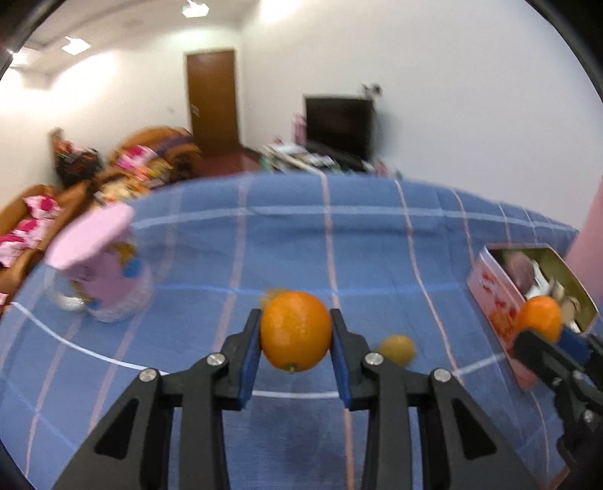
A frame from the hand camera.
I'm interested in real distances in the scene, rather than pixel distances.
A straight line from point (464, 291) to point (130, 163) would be 3.449 m long.
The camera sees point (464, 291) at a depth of 0.196 m.
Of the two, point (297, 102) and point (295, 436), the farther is point (297, 102).
